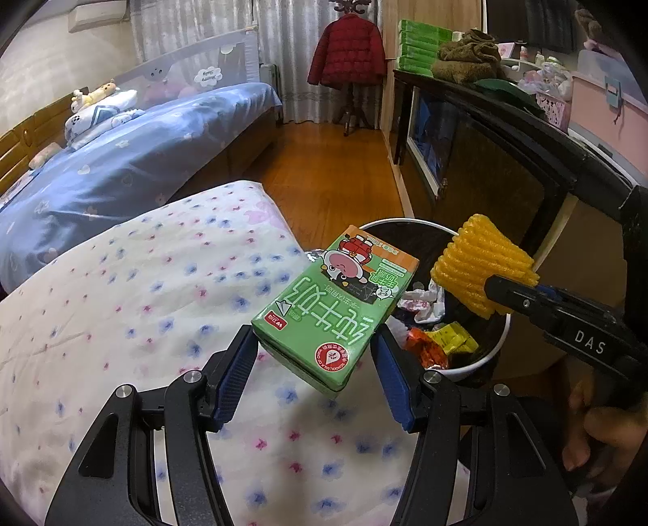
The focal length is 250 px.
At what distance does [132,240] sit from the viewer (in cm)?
25.5

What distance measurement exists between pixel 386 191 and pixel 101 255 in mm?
1279

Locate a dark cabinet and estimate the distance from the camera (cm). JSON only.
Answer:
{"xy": [506, 162], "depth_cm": 27.9}

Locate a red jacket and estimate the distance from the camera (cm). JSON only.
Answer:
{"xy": [348, 53], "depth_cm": 143.6}

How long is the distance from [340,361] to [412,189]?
100.2cm

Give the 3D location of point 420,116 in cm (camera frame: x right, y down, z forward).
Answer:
(45.0, -62.3, 83.9)

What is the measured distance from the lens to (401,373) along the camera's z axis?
0.258 feet

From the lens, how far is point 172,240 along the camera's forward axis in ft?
0.830

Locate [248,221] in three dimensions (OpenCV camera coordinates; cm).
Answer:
(-7.0, -5.0, 26.8)

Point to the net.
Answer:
(480, 269)

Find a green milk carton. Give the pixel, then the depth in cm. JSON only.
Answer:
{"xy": [336, 308], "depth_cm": 11.3}

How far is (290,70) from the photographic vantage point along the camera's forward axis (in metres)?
1.831

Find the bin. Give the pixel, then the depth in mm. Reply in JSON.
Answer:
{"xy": [492, 352], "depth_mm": 170}

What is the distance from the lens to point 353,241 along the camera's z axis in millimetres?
140

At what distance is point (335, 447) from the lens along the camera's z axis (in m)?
0.122

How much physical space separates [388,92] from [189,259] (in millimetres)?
1852

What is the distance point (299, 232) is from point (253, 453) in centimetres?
94.2

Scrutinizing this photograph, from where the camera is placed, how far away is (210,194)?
0.320 m

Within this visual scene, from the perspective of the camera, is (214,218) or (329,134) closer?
(214,218)

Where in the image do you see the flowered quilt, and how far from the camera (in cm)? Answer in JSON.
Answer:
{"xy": [134, 308], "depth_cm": 19.2}

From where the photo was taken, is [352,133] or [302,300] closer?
[302,300]

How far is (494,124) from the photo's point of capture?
290mm

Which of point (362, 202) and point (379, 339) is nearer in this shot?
point (379, 339)
